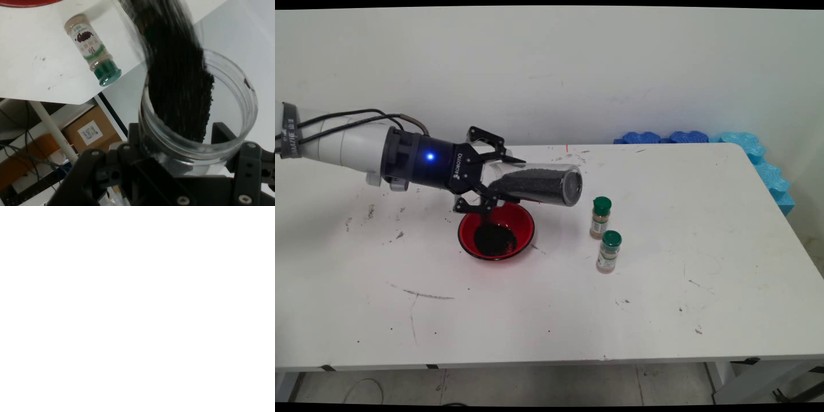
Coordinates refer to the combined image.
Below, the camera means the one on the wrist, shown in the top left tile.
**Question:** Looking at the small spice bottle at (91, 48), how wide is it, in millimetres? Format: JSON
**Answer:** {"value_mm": 33}

